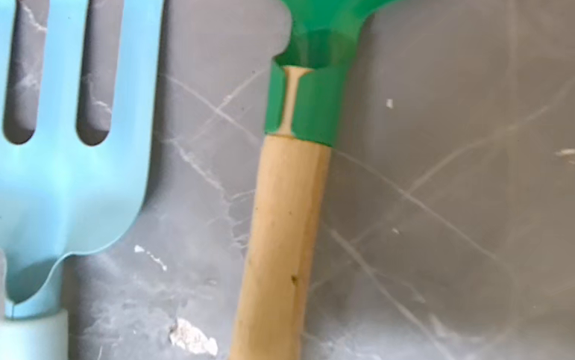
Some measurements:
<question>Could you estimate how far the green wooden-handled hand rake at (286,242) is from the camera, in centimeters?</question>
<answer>It's 12.8 centimeters away.</answer>
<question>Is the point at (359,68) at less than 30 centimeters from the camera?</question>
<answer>Yes.</answer>
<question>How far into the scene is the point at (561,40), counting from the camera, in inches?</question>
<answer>About 4.9 inches from the camera.</answer>
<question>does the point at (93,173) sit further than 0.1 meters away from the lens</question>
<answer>Yes.</answer>
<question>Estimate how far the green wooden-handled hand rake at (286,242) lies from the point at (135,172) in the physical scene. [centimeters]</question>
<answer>It's about 5.7 centimeters.</answer>
